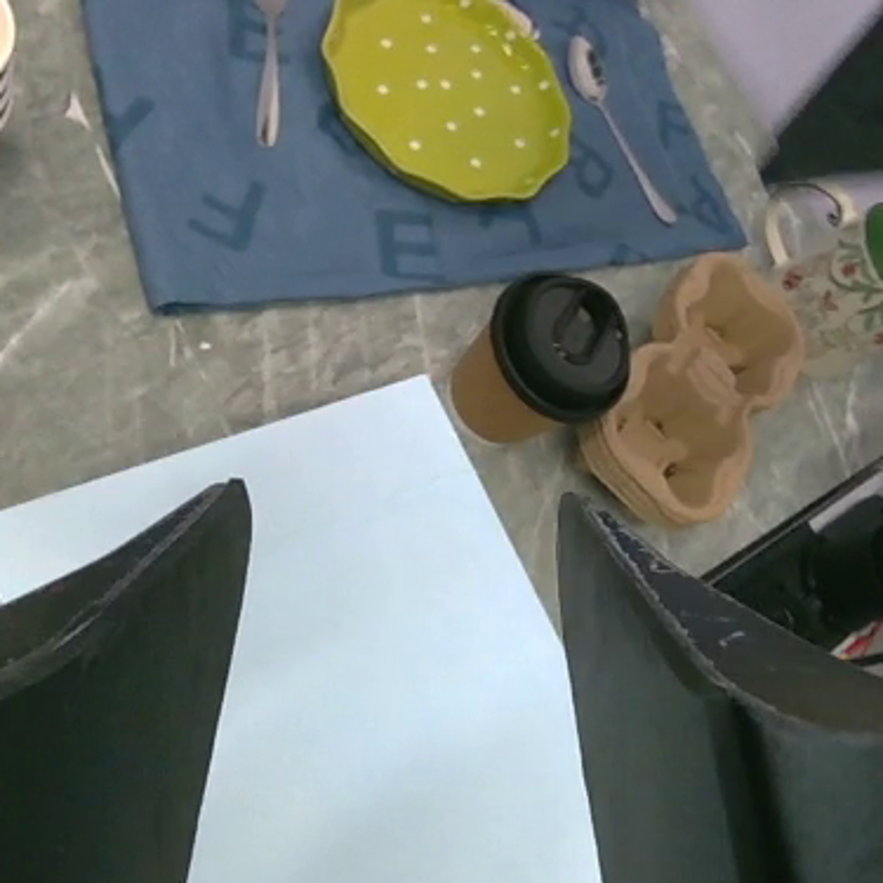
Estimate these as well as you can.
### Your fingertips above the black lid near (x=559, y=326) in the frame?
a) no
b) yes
a

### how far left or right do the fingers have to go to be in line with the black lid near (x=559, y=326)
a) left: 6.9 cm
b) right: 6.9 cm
b

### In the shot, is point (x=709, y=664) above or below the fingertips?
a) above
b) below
b

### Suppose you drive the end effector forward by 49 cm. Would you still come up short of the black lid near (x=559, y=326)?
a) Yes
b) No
b

